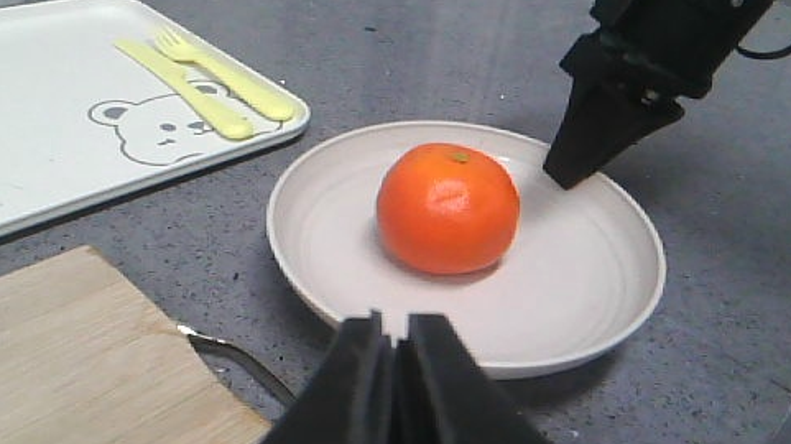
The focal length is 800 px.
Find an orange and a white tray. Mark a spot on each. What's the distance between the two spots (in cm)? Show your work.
Orange: pixel (448, 199), depth ≈ 39.4 cm
White tray: pixel (9, 117), depth ≈ 51.5 cm
Difference across the image ≈ 27.5 cm
Depth difference = 51.5 - 39.4 = 12.1 cm
Total distance = √(difference across the image² + depth difference²) = √(27.5² + 12.1²) = 30.0 cm
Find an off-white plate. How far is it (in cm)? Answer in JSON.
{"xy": [579, 278], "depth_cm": 42.6}
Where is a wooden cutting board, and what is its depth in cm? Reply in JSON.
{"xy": [46, 418], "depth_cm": 31.0}
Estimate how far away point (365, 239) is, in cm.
43.9
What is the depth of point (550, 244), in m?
0.449
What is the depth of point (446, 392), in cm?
9.6
